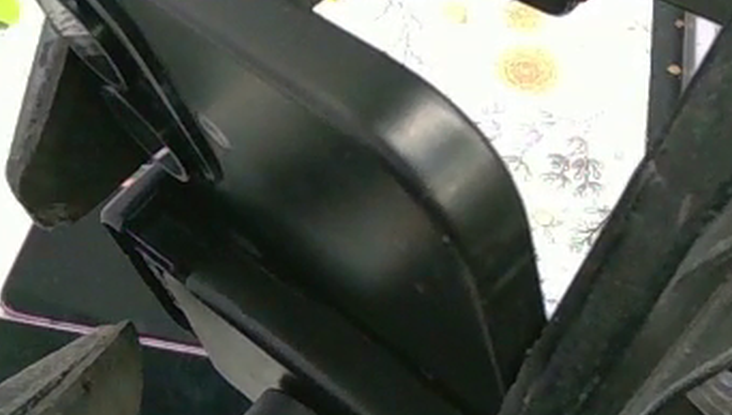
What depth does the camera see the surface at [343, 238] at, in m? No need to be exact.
~0.09 m.
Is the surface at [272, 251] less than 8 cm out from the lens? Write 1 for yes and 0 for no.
0
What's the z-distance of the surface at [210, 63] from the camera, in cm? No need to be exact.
~8 cm.
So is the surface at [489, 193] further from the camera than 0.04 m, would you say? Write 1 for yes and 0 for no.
1
